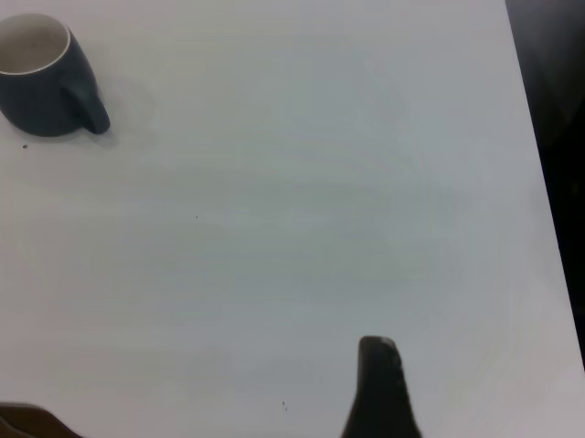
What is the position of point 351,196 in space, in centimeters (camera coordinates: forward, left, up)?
(54.5, -6.3, 2.7)

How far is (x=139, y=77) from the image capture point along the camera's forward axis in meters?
0.604

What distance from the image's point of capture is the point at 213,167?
555mm

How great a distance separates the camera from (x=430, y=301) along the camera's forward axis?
1.635 ft

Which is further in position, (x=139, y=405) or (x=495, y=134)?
(x=495, y=134)

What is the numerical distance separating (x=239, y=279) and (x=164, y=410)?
0.409 ft

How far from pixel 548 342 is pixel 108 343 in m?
0.377

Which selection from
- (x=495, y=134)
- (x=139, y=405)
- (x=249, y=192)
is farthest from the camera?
(x=495, y=134)

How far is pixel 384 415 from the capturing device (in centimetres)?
9.3

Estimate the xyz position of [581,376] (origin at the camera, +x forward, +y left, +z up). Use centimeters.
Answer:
(47.3, -24.8, -12.9)

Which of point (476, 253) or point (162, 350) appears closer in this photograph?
point (162, 350)

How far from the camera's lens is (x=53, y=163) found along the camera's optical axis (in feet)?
1.801

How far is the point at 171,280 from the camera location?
1.633 ft

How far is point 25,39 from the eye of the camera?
524 mm

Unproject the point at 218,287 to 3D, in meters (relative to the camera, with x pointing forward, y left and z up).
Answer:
(0.496, 0.062, -0.057)

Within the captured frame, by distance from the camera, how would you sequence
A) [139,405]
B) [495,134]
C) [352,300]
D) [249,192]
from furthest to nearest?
[495,134], [249,192], [352,300], [139,405]

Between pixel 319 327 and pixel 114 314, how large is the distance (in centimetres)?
17.7

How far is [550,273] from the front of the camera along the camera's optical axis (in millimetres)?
516

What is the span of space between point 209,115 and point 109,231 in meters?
0.162

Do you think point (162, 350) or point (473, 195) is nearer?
point (162, 350)

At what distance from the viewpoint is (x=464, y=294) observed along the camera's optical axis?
50.3cm

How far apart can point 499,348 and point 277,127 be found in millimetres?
301

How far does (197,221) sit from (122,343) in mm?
129
